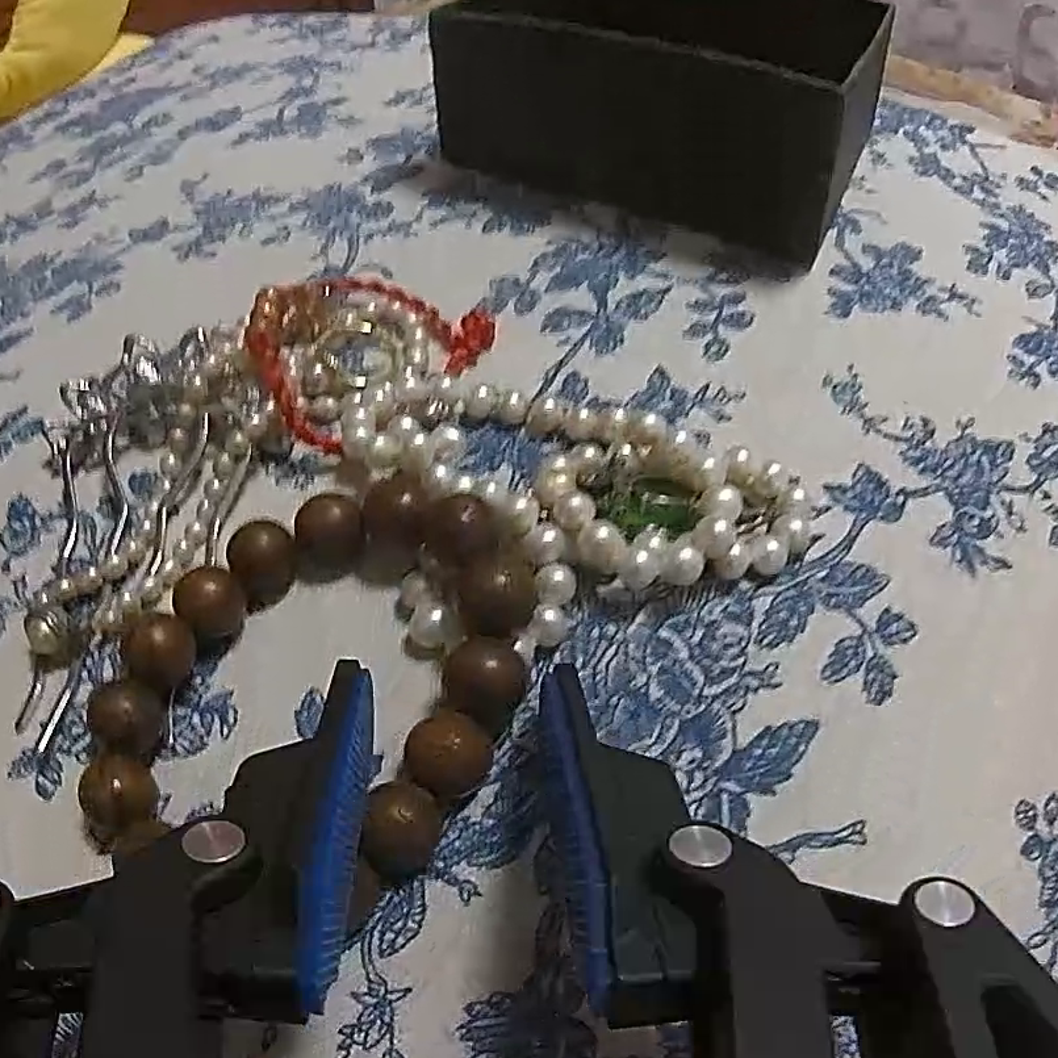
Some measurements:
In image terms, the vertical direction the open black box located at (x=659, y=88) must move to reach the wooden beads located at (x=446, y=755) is down.
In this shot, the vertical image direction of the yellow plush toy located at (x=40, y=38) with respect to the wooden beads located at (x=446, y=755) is up.
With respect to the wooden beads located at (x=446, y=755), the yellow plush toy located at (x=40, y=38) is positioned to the left in the frame.
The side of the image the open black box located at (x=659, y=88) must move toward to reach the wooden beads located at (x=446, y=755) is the left.
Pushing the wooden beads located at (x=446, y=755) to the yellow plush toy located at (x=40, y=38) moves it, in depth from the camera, farther
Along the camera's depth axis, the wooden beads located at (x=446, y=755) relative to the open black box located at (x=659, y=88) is closer.
